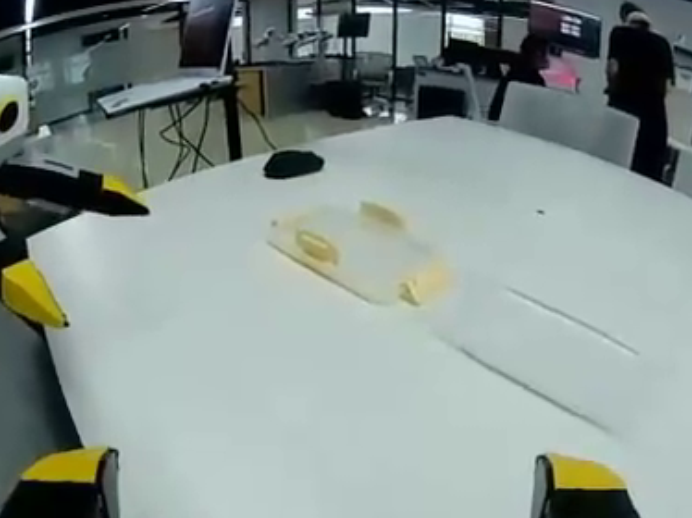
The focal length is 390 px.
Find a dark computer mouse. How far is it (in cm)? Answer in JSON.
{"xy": [289, 163], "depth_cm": 61.6}
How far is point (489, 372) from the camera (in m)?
0.260
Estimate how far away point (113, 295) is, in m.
0.350
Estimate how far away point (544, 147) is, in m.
0.873
